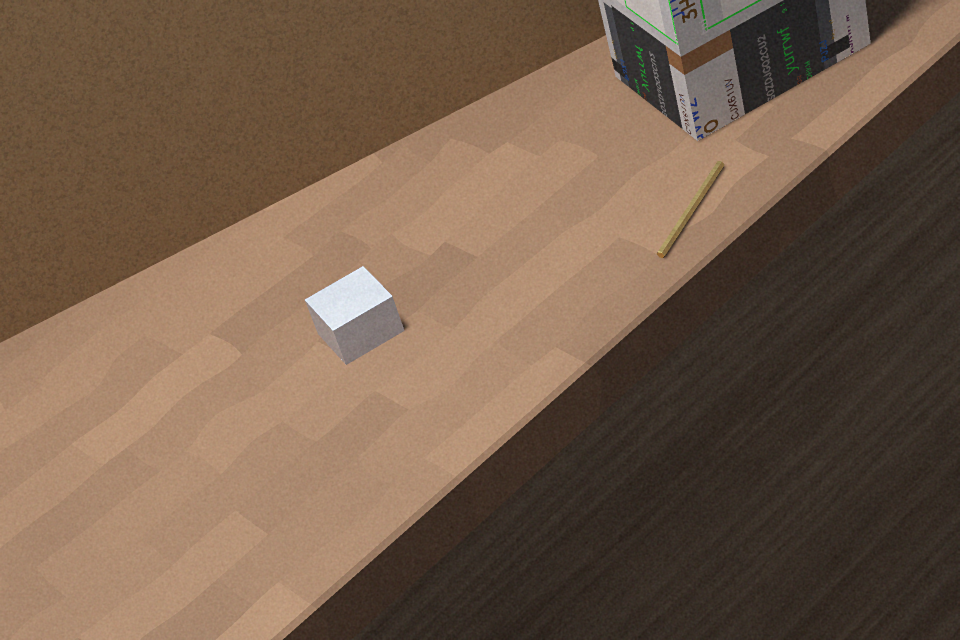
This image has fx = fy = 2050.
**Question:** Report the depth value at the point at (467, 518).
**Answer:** roughly 78.6cm

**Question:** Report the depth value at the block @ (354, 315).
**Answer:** roughly 82.5cm

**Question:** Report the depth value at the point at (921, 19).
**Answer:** roughly 91.4cm

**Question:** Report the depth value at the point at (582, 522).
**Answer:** roughly 159.2cm

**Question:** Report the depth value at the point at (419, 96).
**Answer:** roughly 92.9cm

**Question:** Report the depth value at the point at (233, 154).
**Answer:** roughly 89.9cm

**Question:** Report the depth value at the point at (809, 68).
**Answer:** roughly 89.7cm

